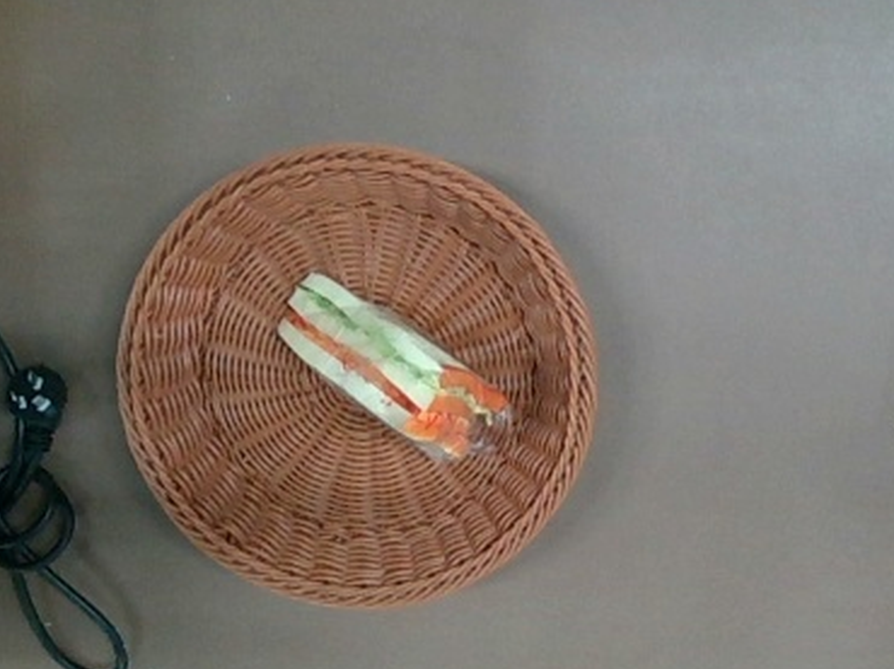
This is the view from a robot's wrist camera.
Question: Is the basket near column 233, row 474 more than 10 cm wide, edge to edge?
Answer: Yes

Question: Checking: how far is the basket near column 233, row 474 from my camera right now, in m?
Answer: 0.599 m

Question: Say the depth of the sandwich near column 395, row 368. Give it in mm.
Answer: 557 mm

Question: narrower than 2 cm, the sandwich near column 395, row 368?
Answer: No

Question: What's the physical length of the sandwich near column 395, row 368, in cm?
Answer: 14.8 cm

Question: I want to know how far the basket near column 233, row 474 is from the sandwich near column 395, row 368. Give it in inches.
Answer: 5.3 in

